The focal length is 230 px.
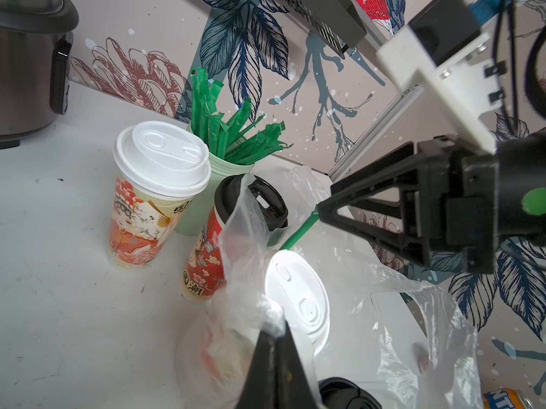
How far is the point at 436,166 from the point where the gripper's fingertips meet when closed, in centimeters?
12.2

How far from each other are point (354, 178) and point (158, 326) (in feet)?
0.92

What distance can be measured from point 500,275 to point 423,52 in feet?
2.16

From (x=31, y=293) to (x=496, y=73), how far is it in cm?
43.2

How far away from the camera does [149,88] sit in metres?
0.55

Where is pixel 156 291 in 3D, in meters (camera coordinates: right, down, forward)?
(-0.156, 0.108, 0.308)

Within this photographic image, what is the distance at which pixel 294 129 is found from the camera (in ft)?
2.57

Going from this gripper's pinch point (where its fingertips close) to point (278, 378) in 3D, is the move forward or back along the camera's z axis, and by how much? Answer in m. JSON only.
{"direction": "back", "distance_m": 0.028}

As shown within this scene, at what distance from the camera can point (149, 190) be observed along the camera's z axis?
0.668 ft

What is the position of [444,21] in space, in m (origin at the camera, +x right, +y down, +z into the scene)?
(0.095, -0.095, 0.125)

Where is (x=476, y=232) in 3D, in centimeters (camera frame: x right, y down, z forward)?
(11.5, 1.5, 13.0)

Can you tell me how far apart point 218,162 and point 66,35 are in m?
0.25

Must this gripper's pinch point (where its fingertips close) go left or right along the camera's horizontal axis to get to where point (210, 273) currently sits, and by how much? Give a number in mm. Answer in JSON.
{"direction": "left", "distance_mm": 75}

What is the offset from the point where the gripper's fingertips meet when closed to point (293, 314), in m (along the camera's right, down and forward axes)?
(0.016, 0.031, 0.085)

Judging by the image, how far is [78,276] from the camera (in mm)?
270

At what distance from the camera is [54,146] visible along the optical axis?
352mm

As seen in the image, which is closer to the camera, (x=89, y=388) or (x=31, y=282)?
(x=89, y=388)

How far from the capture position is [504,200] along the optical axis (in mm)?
132

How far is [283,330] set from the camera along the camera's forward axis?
8.6 centimetres

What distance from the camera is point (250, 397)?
0.06 metres

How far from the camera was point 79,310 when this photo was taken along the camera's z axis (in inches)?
9.91

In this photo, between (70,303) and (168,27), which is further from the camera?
(168,27)

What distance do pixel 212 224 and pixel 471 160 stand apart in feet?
0.71

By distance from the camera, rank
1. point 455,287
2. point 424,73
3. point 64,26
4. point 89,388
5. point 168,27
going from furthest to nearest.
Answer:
point 455,287 > point 168,27 > point 64,26 > point 89,388 > point 424,73

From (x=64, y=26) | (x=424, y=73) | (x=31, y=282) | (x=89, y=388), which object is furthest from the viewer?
(x=64, y=26)

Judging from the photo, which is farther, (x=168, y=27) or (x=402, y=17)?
(x=402, y=17)

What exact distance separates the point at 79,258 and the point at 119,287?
0.06 m
